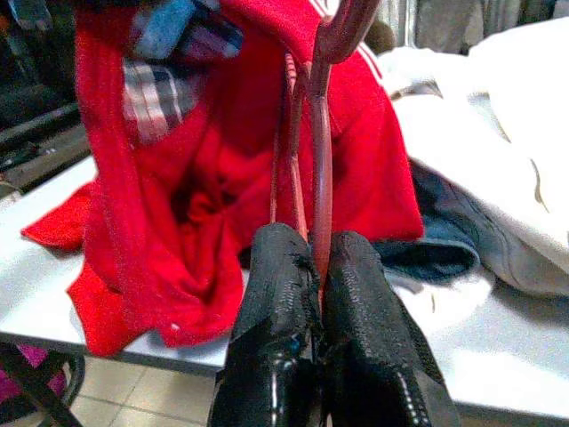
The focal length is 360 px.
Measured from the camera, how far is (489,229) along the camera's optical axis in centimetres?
24.8

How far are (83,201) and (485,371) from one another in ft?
1.618

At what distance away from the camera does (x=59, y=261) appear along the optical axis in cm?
41.3

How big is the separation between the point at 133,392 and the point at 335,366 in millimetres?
1152

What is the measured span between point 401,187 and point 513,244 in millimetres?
89

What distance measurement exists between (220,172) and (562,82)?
0.915 feet

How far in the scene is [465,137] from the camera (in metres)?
0.272

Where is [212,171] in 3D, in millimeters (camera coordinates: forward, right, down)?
(265, -51, -29)

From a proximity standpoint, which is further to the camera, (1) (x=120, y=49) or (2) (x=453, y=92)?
(2) (x=453, y=92)

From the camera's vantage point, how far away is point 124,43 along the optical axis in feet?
0.727

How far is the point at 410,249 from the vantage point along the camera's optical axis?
285 millimetres

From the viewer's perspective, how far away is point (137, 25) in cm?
21.8

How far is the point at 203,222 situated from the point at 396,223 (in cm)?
14.1

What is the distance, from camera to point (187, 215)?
277mm

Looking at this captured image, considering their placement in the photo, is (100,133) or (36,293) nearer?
(100,133)

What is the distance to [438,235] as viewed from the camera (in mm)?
265

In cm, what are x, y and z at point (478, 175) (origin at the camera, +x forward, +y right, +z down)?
(24.2, 13.3, -2.3)

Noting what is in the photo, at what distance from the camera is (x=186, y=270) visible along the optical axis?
0.256 metres

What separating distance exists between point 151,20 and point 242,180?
0.115m

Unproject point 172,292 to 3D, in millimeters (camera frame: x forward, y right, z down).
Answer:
(243, -74, 55)

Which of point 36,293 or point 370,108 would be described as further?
point 36,293
